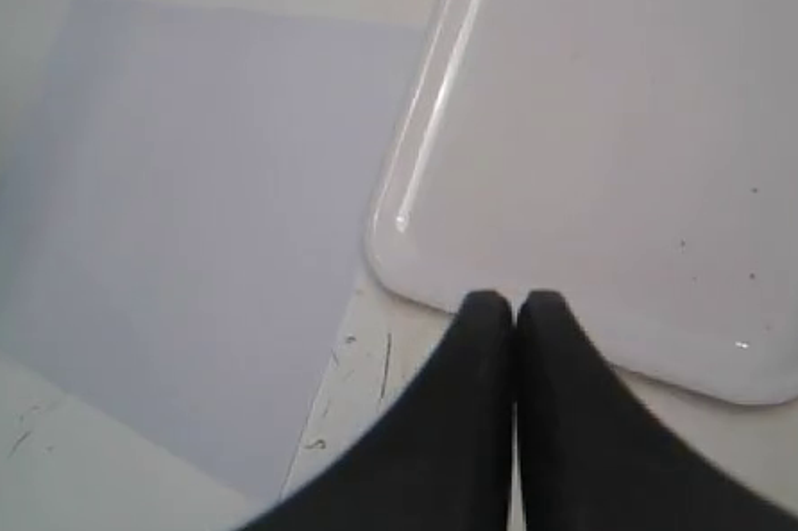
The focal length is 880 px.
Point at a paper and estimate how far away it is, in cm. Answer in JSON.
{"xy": [163, 261], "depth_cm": 42.9}
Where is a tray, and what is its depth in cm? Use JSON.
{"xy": [652, 127], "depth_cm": 32.2}
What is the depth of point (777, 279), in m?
0.283
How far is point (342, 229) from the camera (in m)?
0.381
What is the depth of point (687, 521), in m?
0.063
